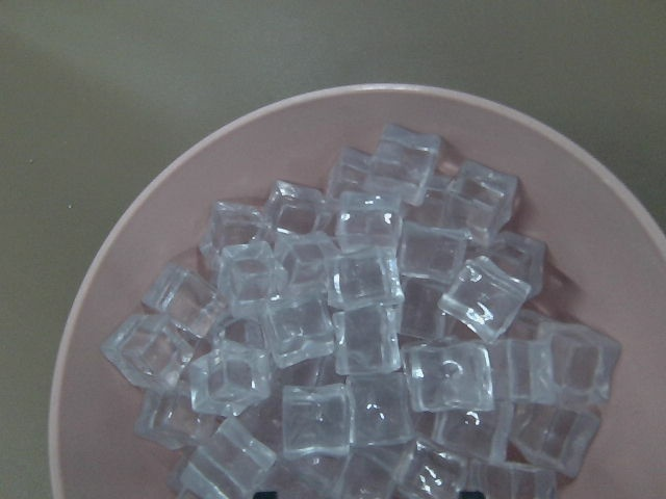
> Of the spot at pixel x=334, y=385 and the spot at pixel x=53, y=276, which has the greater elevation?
the spot at pixel x=334, y=385
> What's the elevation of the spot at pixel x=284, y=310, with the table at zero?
7.2 centimetres
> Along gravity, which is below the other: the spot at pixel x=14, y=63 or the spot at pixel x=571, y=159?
the spot at pixel x=14, y=63
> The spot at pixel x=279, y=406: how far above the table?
6.5 centimetres
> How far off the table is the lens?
24.4 centimetres
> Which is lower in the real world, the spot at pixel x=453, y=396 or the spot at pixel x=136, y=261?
the spot at pixel x=453, y=396
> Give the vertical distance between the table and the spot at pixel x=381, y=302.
7.0 centimetres
